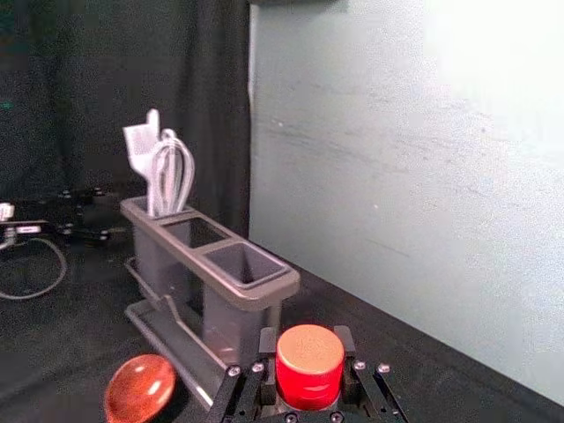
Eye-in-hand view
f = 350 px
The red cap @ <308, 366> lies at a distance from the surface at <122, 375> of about 0.296 m.
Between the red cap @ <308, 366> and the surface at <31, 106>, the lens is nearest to the red cap @ <308, 366>.
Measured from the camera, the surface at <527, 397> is 0.387 m away.
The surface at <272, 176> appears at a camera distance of 1.014 m.
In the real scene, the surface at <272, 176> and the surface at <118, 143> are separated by 0.418 m, point to point.
